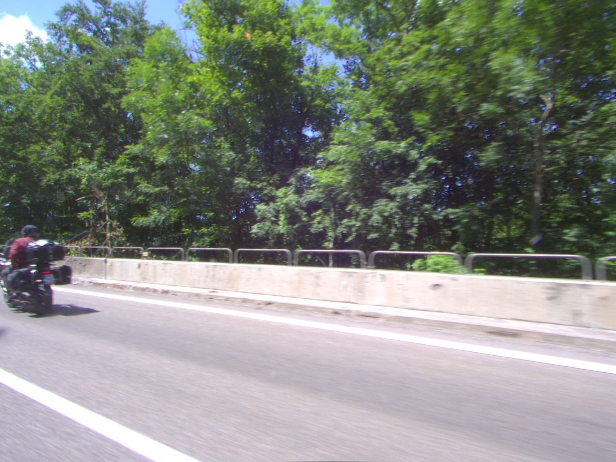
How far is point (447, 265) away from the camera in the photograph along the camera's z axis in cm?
1149

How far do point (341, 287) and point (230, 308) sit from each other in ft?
8.25

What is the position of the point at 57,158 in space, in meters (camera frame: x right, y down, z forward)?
(-13.76, -3.84, 21.71)

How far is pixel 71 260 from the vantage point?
25.4ft

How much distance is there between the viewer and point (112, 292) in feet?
37.2

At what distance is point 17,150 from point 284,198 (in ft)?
66.3

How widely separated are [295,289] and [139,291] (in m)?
5.09

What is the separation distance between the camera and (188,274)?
37.0ft

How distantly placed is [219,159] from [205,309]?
37.0 ft

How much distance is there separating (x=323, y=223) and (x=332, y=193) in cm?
146

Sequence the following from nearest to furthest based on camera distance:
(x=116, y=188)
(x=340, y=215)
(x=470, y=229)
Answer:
(x=470, y=229)
(x=340, y=215)
(x=116, y=188)

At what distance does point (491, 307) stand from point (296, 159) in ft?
45.6

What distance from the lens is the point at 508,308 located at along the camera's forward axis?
635cm

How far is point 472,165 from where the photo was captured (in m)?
14.0

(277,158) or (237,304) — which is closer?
(237,304)

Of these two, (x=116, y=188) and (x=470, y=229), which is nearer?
(x=470, y=229)

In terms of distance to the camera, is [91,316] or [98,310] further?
[98,310]

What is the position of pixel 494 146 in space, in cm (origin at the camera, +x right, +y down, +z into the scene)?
(485, -212, 963)

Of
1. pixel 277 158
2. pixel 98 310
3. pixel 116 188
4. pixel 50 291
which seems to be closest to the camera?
pixel 50 291

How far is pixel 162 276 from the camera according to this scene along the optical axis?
472 inches

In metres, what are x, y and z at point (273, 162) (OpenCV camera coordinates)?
(-1.84, -3.50, 20.36)

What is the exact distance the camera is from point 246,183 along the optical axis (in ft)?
56.2

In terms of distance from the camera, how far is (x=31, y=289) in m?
7.39
